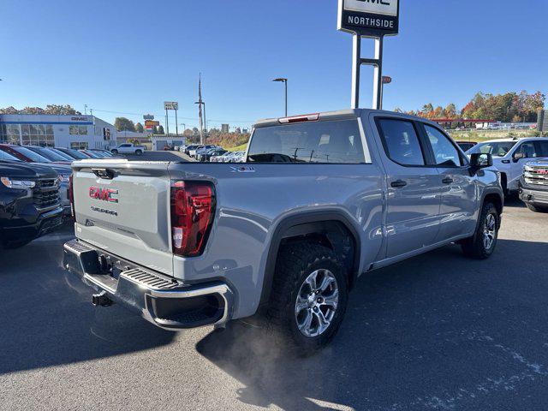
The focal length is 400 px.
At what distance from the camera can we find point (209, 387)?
2.72 metres

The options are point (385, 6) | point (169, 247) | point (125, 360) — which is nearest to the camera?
point (169, 247)

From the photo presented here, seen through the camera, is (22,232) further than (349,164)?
Yes

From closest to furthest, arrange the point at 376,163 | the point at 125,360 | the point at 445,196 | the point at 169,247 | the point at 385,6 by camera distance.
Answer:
the point at 169,247, the point at 125,360, the point at 376,163, the point at 445,196, the point at 385,6

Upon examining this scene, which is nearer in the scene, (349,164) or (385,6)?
(349,164)

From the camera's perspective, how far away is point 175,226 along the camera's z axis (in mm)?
2336

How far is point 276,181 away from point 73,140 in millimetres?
62246

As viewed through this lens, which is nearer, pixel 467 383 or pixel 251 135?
pixel 467 383

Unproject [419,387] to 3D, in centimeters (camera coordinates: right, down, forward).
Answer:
(100, 124, 271)

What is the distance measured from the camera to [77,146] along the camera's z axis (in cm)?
5672

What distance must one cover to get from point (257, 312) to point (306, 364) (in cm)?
61

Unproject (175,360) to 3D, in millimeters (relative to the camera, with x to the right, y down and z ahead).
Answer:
(-755, 1197, 3049)

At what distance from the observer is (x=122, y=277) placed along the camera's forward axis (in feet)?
8.46

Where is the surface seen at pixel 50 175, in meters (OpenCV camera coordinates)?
(-3.11, -0.42, 5.52)

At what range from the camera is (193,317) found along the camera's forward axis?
2.40 m

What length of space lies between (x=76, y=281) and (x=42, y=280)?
4.62 feet

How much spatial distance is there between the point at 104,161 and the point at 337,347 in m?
2.34

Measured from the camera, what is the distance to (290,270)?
9.31 ft

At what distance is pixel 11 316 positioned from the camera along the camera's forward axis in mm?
3760

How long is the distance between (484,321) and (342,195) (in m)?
1.92

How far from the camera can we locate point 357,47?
13.4 metres

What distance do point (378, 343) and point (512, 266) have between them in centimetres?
325

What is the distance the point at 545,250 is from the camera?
6.30 meters
